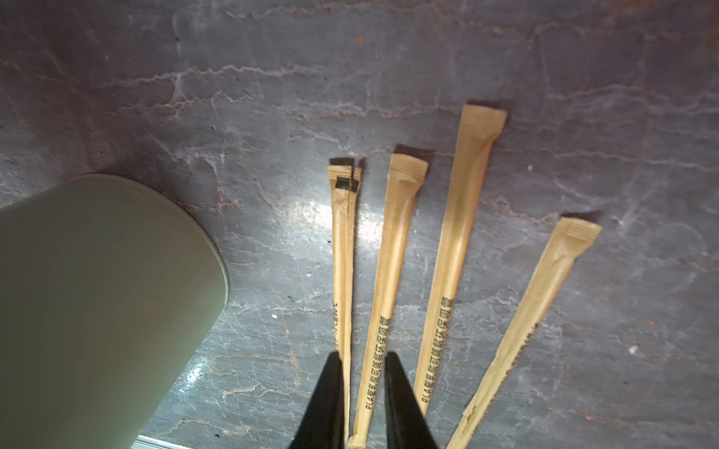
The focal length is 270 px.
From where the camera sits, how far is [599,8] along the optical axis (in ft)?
0.268

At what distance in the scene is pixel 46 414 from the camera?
8.7 cm

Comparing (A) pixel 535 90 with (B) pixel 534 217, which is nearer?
(A) pixel 535 90

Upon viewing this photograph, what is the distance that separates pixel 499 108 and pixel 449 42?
0.029m

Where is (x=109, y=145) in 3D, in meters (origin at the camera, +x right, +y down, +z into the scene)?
(-0.119, -0.035, 0.132)

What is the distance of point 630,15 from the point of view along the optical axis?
81 millimetres

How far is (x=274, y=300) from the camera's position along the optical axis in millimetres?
168

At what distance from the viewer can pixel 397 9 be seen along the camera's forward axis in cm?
9.0

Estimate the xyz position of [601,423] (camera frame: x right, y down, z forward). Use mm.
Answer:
(161, 123, 181)

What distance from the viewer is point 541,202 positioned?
0.375ft

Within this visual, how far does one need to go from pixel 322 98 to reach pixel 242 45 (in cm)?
3.4

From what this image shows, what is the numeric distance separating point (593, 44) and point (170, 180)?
181 mm

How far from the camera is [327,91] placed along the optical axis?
10.5cm

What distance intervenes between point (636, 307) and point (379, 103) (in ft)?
0.512

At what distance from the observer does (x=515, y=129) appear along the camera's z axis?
10.2 cm

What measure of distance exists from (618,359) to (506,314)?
70 millimetres

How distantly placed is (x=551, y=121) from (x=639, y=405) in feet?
0.608

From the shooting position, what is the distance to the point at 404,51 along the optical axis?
95 mm

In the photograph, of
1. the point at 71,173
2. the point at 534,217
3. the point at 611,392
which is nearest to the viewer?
the point at 534,217

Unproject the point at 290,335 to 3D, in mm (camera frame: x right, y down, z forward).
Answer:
(-45, 68, 183)

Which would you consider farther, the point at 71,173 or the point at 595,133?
the point at 71,173

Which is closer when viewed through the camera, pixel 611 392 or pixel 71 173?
pixel 71 173

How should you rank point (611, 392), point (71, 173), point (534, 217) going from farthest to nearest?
point (611, 392) → point (71, 173) → point (534, 217)
